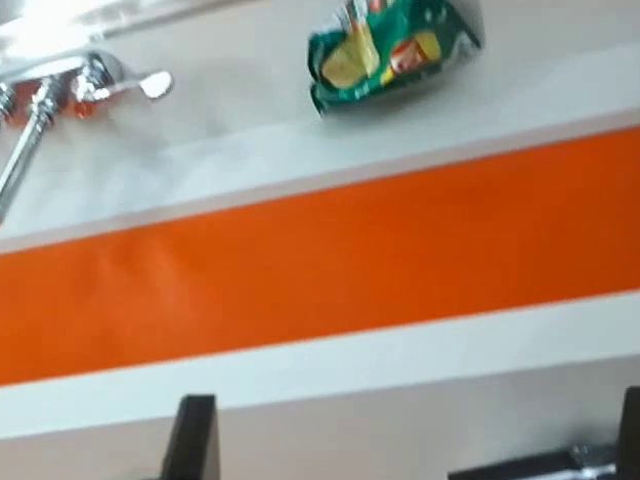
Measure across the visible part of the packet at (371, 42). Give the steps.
Actual span ≈ 13.5 cm
Edge pixels: (309, 64), (458, 13)
Span in the image = sqrt((458 - 309)^2 + (64 - 13)^2) = 157 px
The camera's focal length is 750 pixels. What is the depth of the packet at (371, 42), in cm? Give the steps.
Depth = focal length * actual span / span in the image = 750 * 13.5 / 157 = 64.5 cm
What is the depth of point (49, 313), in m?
0.69
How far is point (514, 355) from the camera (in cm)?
24.4
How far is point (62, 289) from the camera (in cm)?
71.1
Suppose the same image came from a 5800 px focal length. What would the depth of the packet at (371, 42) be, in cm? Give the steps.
Depth = focal length * actual span / span in the image = 5800 * 13.5 / 157 = 498.7 cm
